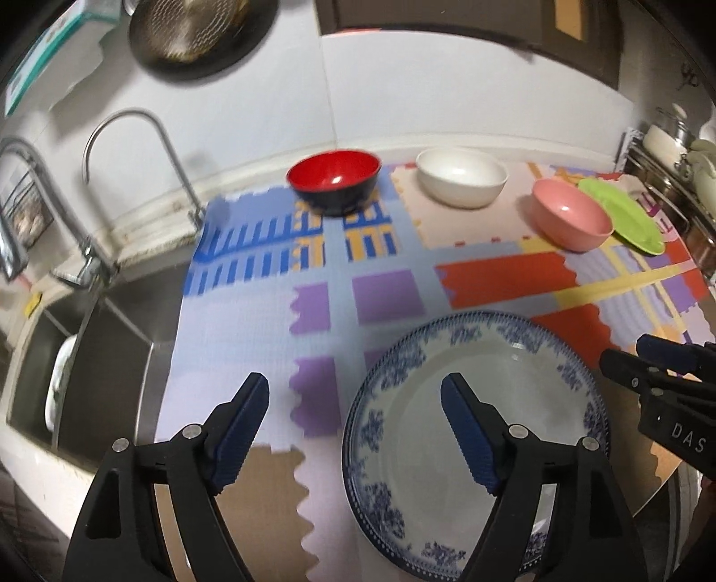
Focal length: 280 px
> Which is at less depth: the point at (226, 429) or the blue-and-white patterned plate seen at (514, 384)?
the point at (226, 429)
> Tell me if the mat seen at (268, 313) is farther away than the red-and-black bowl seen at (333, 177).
no
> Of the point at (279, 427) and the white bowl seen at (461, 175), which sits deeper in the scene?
the white bowl seen at (461, 175)
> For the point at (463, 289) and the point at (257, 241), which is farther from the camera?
the point at (257, 241)
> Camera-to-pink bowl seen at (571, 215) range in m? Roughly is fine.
0.28m
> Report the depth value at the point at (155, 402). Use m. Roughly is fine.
0.42m
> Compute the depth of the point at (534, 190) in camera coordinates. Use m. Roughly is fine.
0.27m
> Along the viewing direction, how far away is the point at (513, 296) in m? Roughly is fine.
0.24m
